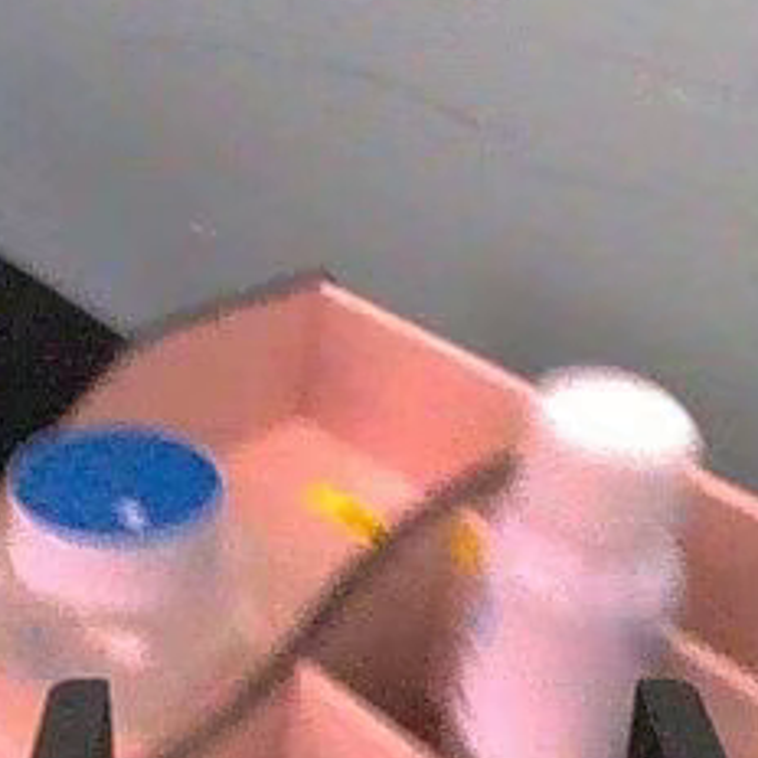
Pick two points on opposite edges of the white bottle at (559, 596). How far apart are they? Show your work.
Physical size ≈ 4.0 cm
Endpoints: (485, 580), (673, 622)
Size in the image = √((673 - 485)² + (622 - 580)²) = 193 px
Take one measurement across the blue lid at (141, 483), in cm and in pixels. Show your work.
Physical size ≈ 5.1 cm
Endpoints: (11, 483), (220, 483)
Size in the image = 220 - 11 = 209 px
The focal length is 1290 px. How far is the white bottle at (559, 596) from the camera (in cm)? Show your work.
Depth = focal length × physical size / size in the image = 1290 × 4.0 / 193 = 26.7 cm
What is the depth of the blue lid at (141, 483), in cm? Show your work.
Depth = focal length × physical size / size in the image = 1290 × 5.1 / 209 = 31.5 cm
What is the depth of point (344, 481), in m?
0.43
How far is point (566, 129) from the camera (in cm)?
45.6
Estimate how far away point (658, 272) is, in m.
0.44
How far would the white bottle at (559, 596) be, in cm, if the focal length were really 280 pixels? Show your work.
Depth = focal length × physical size / size in the image = 280 × 4.0 / 193 = 5.8 cm
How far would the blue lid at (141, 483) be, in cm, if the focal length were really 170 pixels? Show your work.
Depth = focal length × physical size / size in the image = 170 × 5.1 / 209 = 4.1 cm
